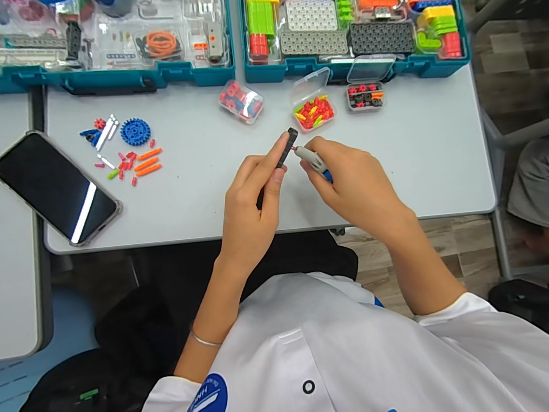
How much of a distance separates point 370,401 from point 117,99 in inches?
18.75

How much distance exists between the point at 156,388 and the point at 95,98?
1.404 ft

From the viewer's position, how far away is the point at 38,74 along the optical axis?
0.329m

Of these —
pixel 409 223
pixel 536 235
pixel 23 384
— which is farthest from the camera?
pixel 536 235

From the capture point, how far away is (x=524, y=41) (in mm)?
1162

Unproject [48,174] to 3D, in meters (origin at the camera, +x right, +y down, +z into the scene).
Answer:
(-0.315, -0.044, 0.338)

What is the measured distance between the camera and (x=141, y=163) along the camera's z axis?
0.359 metres

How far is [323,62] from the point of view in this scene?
364mm

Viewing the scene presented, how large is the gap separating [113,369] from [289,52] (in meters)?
0.717

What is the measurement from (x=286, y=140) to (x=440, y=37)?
337mm

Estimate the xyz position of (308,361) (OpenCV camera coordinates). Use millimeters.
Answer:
(32, 148, 232)

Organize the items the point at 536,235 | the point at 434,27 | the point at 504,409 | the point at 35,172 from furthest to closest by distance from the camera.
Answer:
the point at 536,235 > the point at 434,27 > the point at 35,172 > the point at 504,409

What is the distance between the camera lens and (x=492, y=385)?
0.557 ft

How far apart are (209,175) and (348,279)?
1.237 feet

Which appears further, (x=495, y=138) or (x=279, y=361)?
(x=495, y=138)

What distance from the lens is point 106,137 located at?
1.188 feet

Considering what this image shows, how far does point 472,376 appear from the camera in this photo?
180 millimetres

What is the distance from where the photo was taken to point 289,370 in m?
0.228

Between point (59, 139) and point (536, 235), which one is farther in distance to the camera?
point (536, 235)

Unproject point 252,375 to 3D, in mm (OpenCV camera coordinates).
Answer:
(-21, 160, 229)

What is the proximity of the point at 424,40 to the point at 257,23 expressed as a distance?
0.262 meters

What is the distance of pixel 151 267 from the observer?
569 mm

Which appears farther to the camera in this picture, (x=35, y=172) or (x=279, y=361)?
(x=35, y=172)
